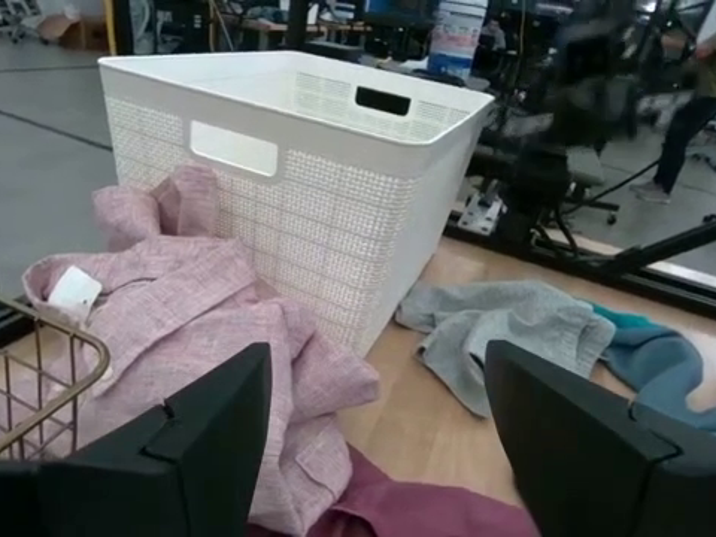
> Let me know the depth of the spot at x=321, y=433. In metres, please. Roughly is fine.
It's 0.30 metres away.
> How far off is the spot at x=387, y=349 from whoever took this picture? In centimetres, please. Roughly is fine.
48 centimetres, roughly.
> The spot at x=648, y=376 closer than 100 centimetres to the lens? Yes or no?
Yes
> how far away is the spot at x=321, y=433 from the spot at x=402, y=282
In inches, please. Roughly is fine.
approx 8 inches
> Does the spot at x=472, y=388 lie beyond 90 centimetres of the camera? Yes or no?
No
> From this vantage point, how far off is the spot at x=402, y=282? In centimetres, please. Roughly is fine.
The camera is 48 centimetres from the spot at x=402, y=282.
